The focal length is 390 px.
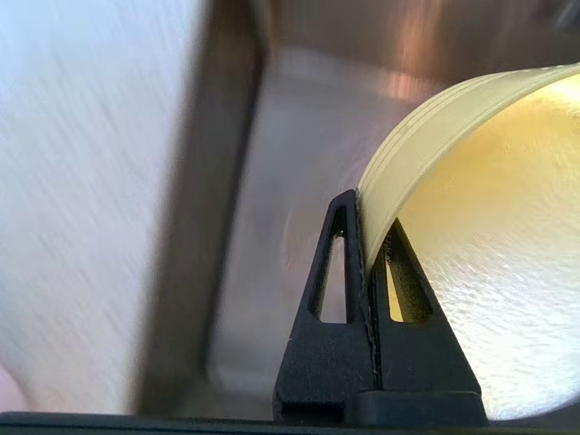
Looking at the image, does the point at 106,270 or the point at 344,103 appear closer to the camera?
the point at 106,270

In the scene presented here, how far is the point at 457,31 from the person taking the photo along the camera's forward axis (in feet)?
1.072

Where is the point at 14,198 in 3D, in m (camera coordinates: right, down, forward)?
(-0.144, -0.010, 0.217)

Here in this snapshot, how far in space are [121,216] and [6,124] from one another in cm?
7.5

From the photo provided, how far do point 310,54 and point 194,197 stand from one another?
0.733 ft

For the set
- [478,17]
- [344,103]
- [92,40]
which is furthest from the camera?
[344,103]

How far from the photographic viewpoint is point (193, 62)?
0.223 metres

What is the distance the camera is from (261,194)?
1.410 ft

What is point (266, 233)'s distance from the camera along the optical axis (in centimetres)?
43.4

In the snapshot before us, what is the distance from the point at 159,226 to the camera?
0.732 ft

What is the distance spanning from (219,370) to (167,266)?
0.235 meters

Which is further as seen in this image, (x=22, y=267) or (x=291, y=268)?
(x=291, y=268)

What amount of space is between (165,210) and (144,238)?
0.062ft

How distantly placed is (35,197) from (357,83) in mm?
318

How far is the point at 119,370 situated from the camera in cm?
22.2

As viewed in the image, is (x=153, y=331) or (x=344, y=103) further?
(x=344, y=103)

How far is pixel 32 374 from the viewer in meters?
0.221

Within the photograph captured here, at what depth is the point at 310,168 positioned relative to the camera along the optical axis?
42.8 centimetres

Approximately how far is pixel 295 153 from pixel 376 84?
0.114 meters

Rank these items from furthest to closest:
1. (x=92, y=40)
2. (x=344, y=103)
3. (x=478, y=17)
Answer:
(x=344, y=103)
(x=478, y=17)
(x=92, y=40)

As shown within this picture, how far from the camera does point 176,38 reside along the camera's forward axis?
0.216 m

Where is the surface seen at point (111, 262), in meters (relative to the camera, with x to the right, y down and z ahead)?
(-0.095, 0.024, 0.217)

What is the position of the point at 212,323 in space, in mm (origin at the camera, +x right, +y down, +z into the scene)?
(-84, 116, 436)
